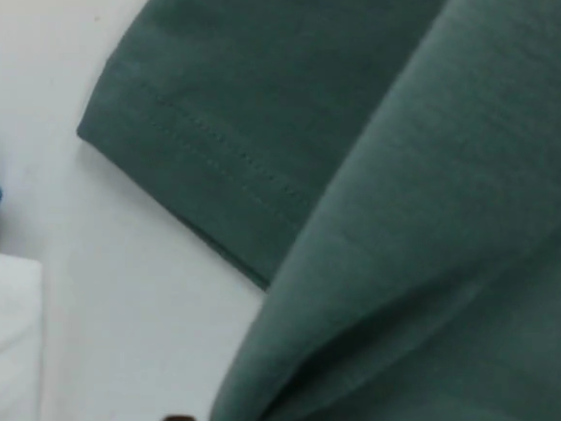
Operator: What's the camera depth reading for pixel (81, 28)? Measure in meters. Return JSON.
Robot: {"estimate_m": 0.236}
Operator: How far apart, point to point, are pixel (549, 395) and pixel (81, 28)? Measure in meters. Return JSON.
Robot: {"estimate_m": 0.151}
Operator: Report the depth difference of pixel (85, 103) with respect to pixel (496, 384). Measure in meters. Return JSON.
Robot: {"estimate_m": 0.069}
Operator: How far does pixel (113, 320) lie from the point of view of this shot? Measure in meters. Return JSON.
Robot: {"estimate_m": 0.240}
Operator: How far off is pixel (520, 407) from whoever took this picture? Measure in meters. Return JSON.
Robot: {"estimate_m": 0.170}
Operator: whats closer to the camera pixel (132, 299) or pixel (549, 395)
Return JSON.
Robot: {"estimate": "pixel (549, 395)"}
